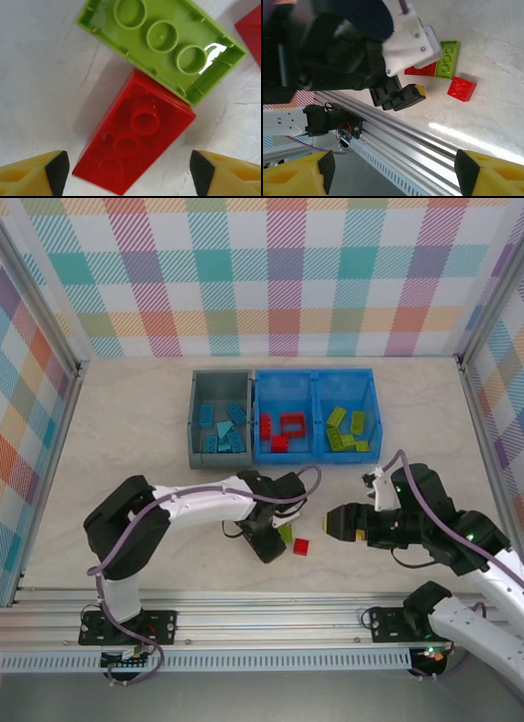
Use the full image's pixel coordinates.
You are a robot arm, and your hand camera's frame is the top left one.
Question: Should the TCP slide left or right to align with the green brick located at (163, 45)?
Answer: Right

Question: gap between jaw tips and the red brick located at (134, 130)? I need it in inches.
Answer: 1.1 in

